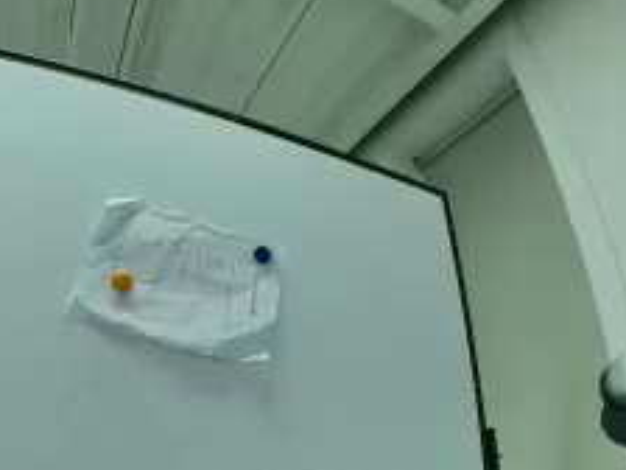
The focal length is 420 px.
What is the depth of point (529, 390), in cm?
141.9
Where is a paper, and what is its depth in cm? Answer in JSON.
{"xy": [177, 283], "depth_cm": 61.3}
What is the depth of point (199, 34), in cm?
169.6
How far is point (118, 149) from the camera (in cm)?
64.7
